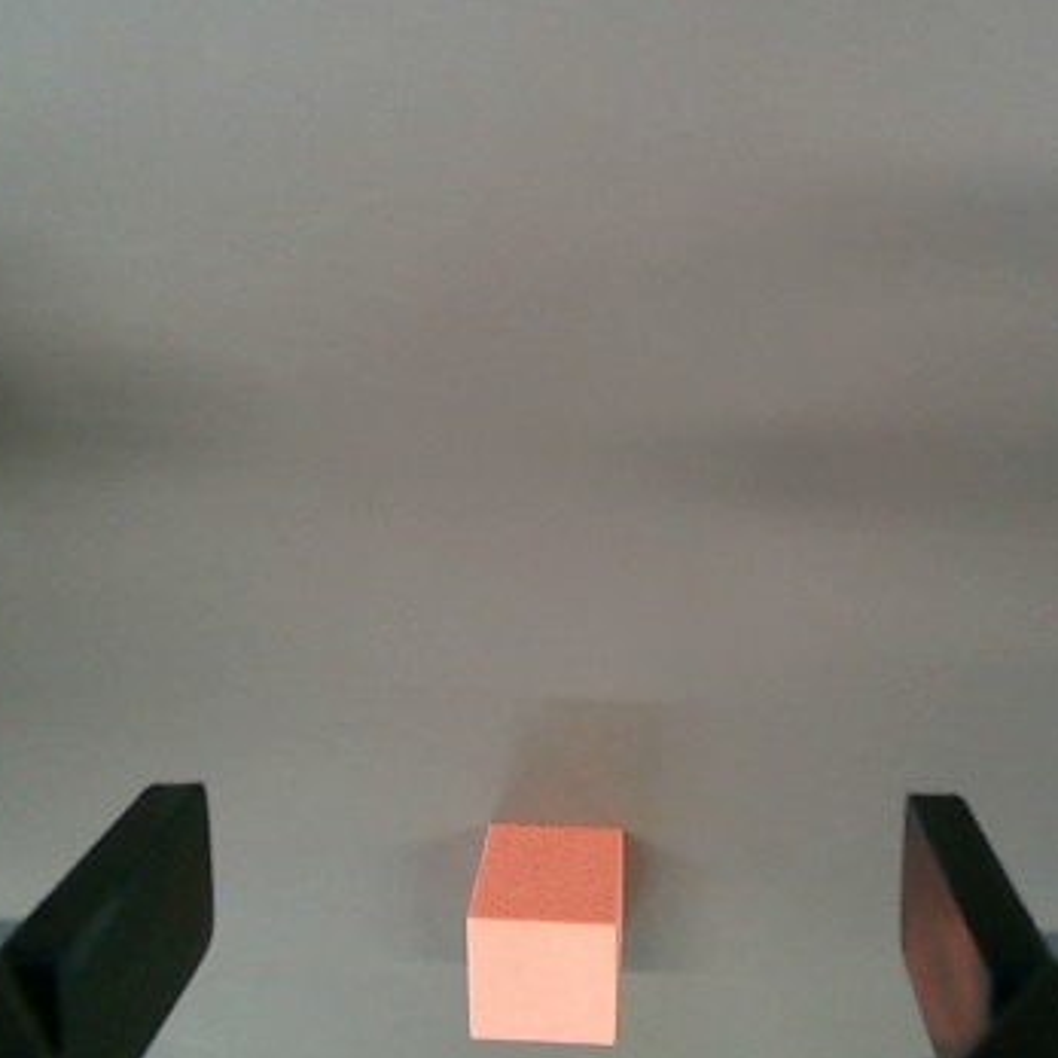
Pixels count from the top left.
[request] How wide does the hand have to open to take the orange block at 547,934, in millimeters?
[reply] About 62 mm, judging by the image.
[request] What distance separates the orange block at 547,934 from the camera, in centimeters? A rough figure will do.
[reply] Maybe 47 cm.
